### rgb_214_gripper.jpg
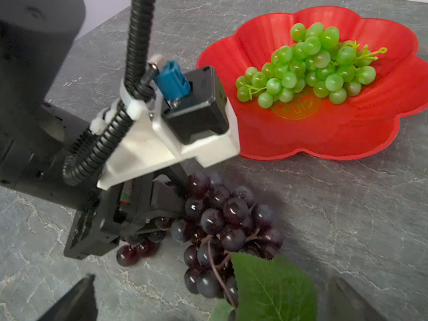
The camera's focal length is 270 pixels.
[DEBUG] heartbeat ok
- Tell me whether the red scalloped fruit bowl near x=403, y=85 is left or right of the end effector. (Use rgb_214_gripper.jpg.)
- right
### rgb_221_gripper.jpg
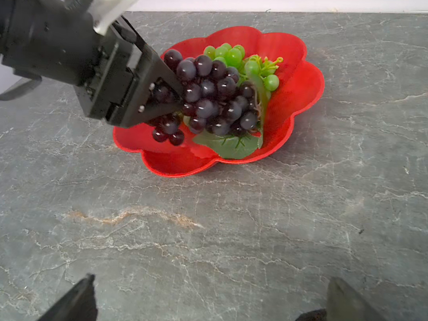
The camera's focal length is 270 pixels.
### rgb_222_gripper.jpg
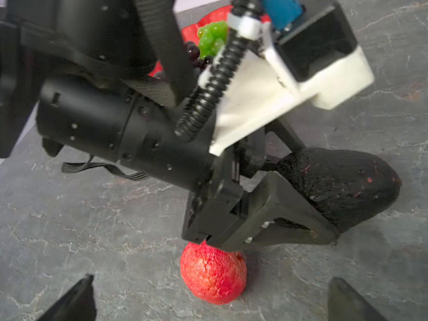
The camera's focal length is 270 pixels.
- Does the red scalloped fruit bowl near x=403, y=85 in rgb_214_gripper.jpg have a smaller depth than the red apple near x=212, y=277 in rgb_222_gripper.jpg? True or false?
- false
